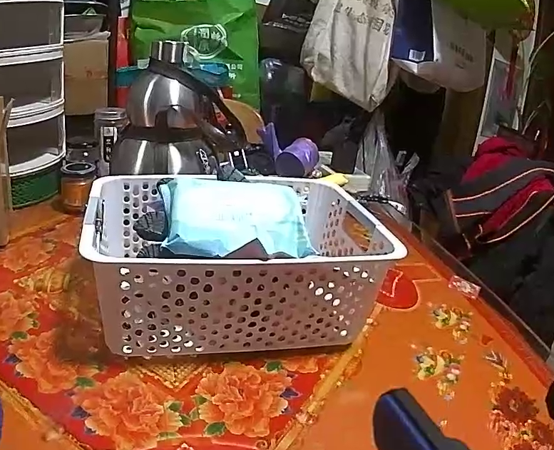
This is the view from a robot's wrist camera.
Find the white perforated basket and give the pixel. Answer in JSON.
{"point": [242, 303]}
Find the steel kettle. Give the pixel, then the depth in centimeters. Answer in JSON.
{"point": [167, 125], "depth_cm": 59}
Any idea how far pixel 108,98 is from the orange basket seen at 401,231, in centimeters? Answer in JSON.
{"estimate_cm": null}
Not the pixel distance, the real one: how far is pixel 278,134 from pixel 192,185, in centimeters? Answer in JSON.
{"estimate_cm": 101}
